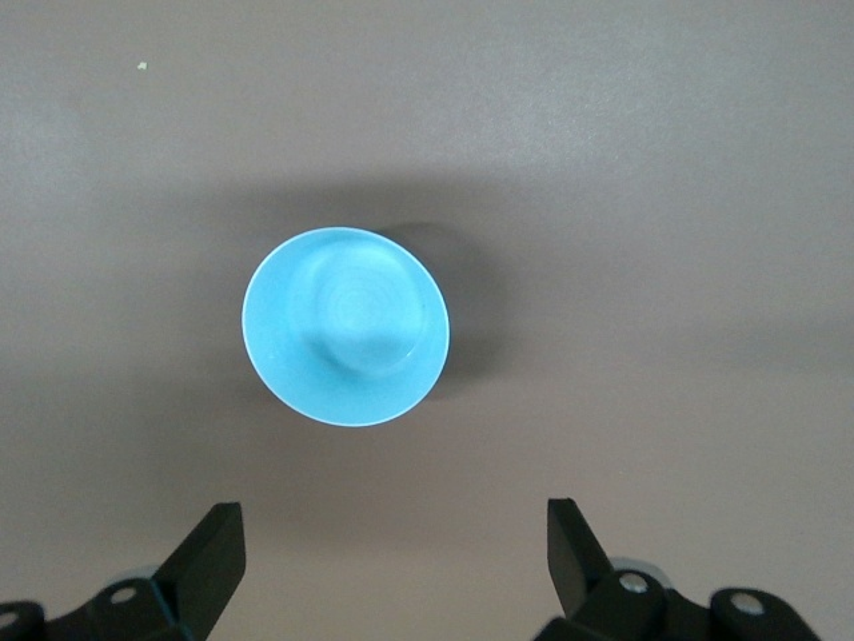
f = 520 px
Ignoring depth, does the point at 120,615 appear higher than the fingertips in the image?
No.
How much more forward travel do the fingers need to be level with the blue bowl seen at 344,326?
Approx. 0.182 m.
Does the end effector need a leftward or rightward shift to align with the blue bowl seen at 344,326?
Easy: left.
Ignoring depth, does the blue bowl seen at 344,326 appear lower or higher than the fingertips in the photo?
In the photo, the blue bowl seen at 344,326 appears higher than the fingertips.
